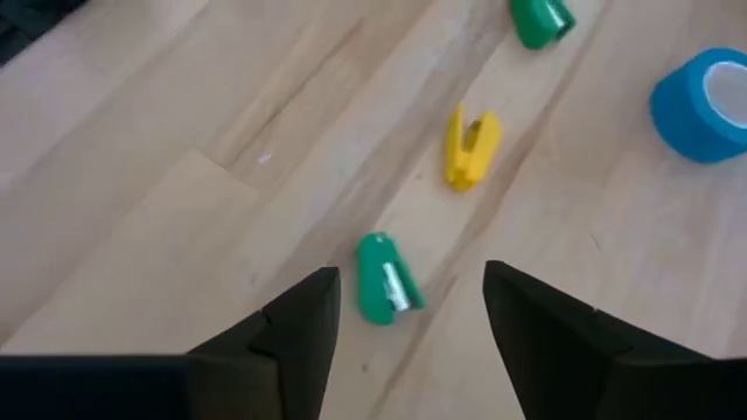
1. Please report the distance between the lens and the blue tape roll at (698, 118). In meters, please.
0.205 meters
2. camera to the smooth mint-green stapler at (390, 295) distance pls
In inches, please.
6.4 inches
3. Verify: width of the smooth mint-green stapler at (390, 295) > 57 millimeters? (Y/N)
N
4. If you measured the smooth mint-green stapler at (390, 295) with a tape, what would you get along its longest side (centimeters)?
3.4 centimeters
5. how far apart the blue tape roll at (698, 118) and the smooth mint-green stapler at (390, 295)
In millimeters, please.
197 millimeters
